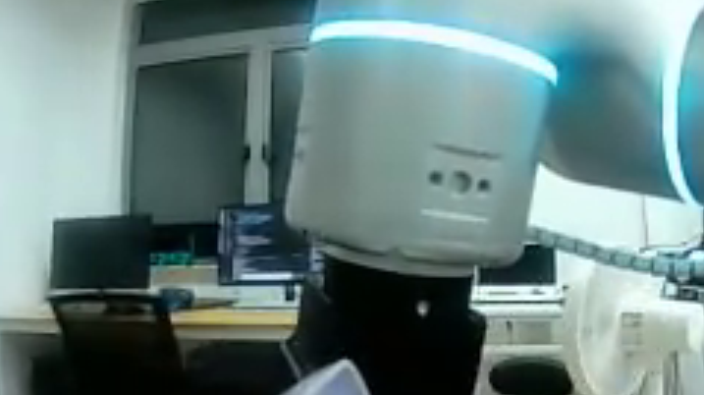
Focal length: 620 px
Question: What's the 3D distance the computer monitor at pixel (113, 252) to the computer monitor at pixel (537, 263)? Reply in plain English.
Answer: A straight line from the computer monitor at pixel (113, 252) to the computer monitor at pixel (537, 263) would be 189.3 centimetres long.

